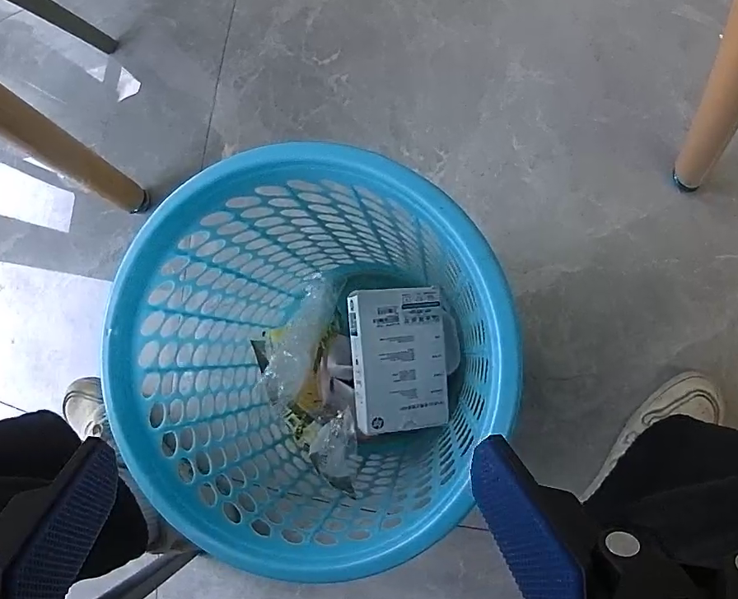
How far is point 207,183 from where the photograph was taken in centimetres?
27.0

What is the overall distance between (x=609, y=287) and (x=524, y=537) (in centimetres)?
48.5

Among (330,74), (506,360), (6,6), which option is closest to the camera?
(506,360)

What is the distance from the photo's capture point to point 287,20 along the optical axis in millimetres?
618

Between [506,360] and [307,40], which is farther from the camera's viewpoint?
[307,40]

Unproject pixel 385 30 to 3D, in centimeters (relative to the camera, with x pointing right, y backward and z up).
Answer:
(3.2, -58.8, 34.4)

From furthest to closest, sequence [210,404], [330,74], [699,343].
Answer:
1. [330,74]
2. [699,343]
3. [210,404]

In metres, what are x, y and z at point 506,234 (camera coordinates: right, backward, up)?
(0.150, -0.536, 0.070)

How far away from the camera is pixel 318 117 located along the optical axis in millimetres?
594

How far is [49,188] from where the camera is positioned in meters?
0.68

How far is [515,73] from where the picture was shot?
0.55 m

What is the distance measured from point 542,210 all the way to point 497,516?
48.4cm

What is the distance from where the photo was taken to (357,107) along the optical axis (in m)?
0.58

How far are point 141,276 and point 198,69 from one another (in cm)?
49.6

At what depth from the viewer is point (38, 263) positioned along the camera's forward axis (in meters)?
0.67

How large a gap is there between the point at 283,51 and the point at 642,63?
466 millimetres

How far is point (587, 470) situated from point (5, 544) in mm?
542

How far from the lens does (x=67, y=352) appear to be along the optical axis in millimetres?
638

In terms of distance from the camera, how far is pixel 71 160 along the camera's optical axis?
47.0cm

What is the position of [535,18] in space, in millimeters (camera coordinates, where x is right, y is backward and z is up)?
(222, -548, 352)

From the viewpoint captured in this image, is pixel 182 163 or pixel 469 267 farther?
pixel 182 163

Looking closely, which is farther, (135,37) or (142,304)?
(135,37)

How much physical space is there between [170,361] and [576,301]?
1.333ft
